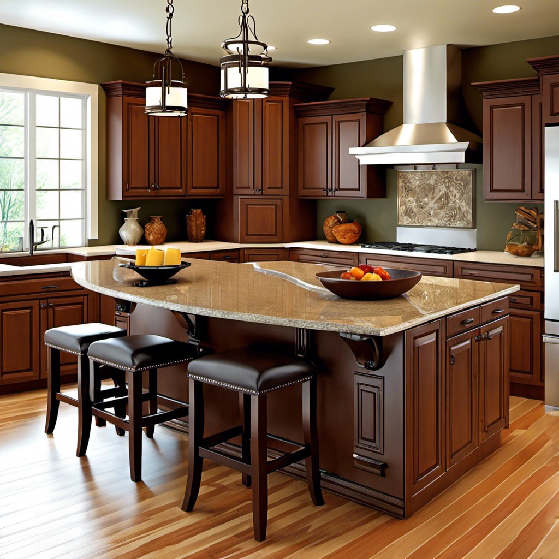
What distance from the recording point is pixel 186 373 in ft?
12.9

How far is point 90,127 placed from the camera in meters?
5.90

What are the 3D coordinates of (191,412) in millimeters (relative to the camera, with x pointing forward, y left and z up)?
(2990, 395, -599)

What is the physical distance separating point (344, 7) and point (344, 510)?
342 cm

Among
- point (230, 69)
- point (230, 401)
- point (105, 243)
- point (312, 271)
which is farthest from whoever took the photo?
point (105, 243)

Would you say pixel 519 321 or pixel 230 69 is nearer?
pixel 230 69

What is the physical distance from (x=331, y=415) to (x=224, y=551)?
79 cm

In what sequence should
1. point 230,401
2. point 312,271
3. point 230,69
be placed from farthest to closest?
point 312,271
point 230,401
point 230,69

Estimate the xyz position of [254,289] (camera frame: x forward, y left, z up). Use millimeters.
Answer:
(3434, 131, -52)

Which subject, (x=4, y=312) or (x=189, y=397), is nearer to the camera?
(x=189, y=397)

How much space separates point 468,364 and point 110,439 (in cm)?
209

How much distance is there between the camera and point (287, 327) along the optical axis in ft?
10.7

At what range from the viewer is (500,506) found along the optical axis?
3057mm

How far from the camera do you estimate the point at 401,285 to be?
3.15 m

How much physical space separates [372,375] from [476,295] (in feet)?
2.73

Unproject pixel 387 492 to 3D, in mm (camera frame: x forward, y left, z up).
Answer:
(2938, -480, -941)

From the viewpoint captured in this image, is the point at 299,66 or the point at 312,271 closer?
the point at 312,271

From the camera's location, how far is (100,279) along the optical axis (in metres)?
3.72

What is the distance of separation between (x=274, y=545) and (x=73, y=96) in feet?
14.8

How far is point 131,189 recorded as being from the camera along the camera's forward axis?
598 centimetres

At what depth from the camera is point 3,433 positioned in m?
4.01

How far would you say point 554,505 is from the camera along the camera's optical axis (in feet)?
10.1

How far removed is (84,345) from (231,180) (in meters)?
3.33
